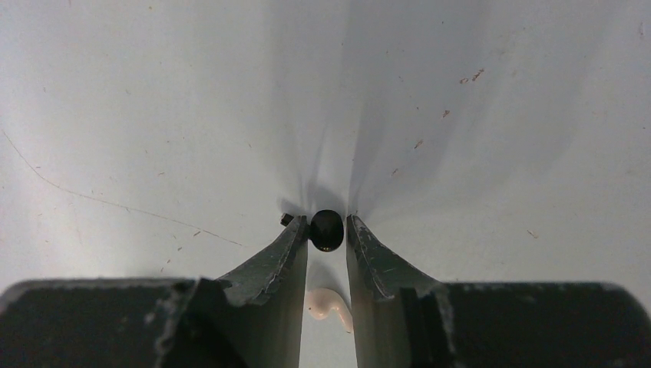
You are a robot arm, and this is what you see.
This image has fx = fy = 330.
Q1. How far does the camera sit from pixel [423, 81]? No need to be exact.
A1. ~12 cm

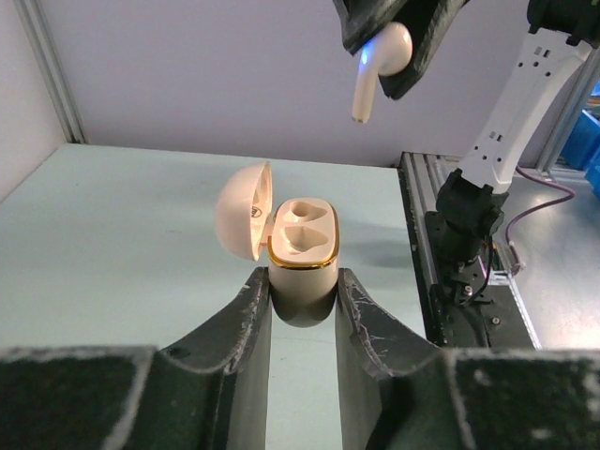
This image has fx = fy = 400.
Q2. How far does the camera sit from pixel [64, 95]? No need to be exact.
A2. ~84 cm

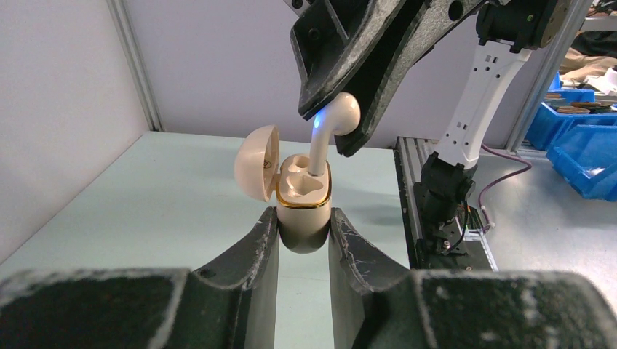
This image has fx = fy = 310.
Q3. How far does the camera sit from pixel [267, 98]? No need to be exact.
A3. ~87 cm

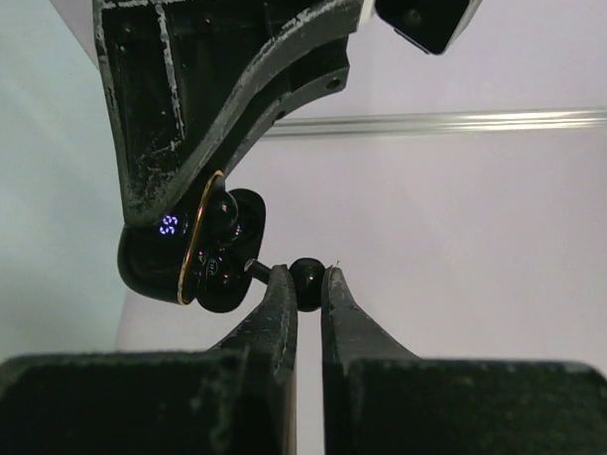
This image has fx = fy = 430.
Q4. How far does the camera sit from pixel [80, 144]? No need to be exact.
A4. ~64 cm

